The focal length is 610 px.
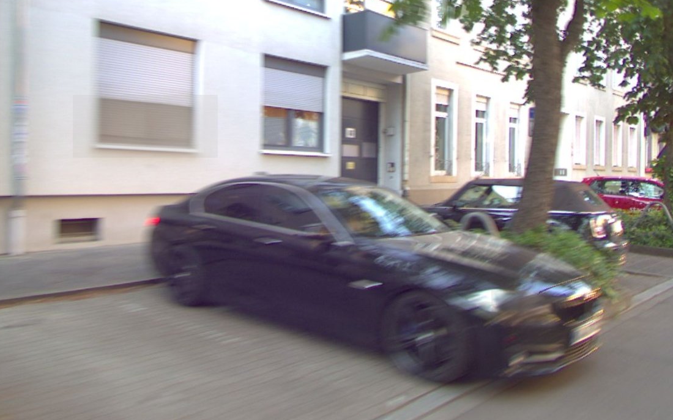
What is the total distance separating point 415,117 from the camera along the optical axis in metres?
16.6

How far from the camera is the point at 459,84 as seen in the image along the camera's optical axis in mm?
18327

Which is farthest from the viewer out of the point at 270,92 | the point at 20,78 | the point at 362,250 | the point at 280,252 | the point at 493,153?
the point at 493,153

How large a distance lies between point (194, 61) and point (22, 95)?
335 cm

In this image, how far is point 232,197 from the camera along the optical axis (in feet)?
21.8

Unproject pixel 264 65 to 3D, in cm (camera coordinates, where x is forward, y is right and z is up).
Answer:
(1213, -146, 283)

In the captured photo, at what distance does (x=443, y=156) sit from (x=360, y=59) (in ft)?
16.7

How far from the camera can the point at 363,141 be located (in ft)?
52.0

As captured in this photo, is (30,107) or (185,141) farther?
(185,141)

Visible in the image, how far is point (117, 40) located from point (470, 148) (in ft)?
40.1

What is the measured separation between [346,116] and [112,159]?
7.19 meters

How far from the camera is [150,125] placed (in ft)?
33.4

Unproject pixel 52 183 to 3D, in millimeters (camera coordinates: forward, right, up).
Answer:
(8621, -4242, 371)

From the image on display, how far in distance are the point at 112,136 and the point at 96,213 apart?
1.24 metres

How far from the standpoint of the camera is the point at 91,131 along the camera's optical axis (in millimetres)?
9061

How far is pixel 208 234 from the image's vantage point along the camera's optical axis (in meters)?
6.23

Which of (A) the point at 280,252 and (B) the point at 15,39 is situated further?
(B) the point at 15,39

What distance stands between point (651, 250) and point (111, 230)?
10.0m

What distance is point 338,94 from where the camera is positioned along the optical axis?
13.8 meters

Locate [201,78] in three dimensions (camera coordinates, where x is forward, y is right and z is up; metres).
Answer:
(10.71, -2.45, 2.29)

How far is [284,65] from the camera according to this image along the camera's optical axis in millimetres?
12553

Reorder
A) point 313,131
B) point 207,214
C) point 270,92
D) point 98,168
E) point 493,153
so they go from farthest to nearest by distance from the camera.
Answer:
point 493,153 → point 313,131 → point 270,92 → point 98,168 → point 207,214

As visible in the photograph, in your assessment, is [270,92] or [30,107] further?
[270,92]
